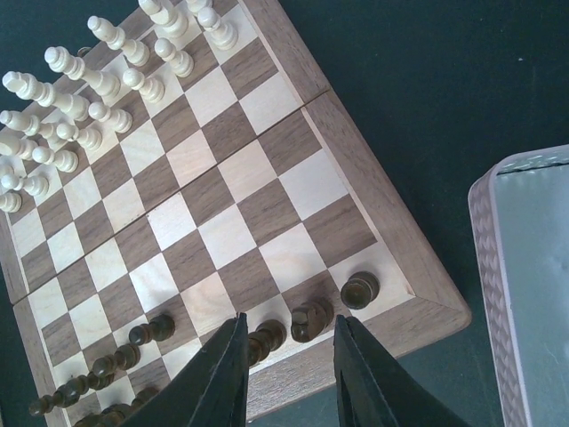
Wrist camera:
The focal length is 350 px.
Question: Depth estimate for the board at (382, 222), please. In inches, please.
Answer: 7.2

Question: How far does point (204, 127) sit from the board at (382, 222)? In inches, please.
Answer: 5.0

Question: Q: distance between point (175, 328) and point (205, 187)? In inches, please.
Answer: 3.6

